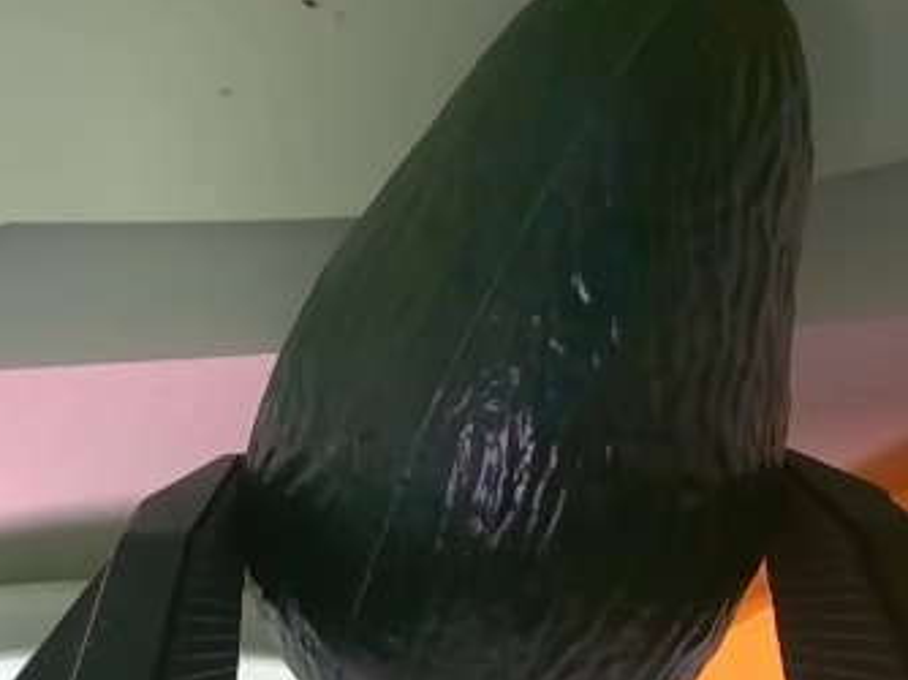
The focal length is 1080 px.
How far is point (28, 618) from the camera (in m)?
0.170
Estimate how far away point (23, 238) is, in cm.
13.1
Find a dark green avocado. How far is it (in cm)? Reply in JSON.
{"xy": [515, 463], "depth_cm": 10.0}
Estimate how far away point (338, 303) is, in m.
0.111
